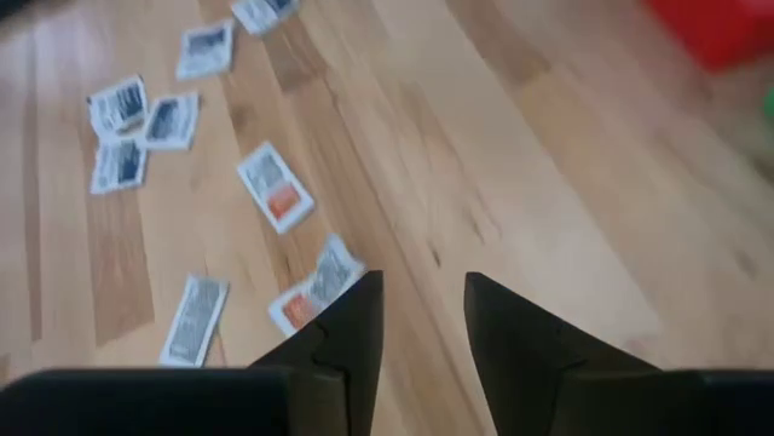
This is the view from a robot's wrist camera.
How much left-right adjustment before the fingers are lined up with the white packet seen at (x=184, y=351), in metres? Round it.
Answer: left by 0.13 m
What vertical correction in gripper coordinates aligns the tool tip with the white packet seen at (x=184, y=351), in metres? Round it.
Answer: down by 0.10 m
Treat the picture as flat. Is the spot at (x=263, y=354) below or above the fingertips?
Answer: below
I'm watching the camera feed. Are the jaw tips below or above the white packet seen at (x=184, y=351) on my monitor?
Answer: above
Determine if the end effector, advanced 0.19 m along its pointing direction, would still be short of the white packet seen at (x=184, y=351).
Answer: no
